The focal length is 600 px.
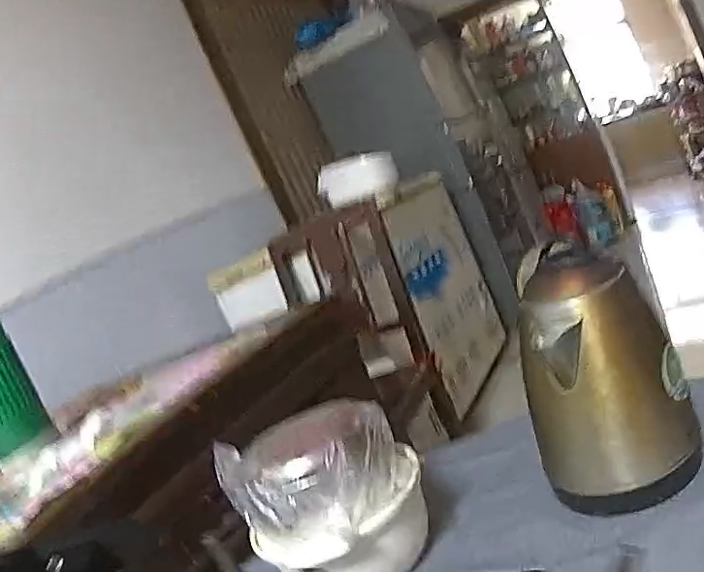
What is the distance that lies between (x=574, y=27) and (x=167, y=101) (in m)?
3.39

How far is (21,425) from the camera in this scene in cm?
84.9

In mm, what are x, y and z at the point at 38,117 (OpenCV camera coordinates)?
(-1117, -660, 1884)

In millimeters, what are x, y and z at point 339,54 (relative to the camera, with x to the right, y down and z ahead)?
(-90, -1275, 3098)

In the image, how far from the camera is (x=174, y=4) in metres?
2.65

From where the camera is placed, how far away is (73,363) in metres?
1.75

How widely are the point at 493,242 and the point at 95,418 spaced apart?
2550 millimetres

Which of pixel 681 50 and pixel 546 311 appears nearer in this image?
pixel 546 311

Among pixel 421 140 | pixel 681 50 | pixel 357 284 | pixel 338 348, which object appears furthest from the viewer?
pixel 681 50

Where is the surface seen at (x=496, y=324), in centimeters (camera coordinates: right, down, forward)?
(73.3, 18.5, 297.0)

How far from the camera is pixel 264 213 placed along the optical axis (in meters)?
2.75

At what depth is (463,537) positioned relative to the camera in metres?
0.55

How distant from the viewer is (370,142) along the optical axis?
10.426 feet

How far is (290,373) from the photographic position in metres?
0.90

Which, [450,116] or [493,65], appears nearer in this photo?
[450,116]

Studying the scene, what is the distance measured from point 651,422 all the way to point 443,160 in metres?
2.70

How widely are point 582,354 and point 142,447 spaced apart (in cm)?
49.5

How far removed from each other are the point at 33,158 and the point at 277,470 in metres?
1.79

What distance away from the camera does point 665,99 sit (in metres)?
4.15

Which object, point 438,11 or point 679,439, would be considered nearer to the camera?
point 679,439

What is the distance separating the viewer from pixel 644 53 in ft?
13.47

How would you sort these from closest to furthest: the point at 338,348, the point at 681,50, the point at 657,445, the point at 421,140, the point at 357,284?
the point at 657,445
the point at 338,348
the point at 357,284
the point at 421,140
the point at 681,50

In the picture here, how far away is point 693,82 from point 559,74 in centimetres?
107.3
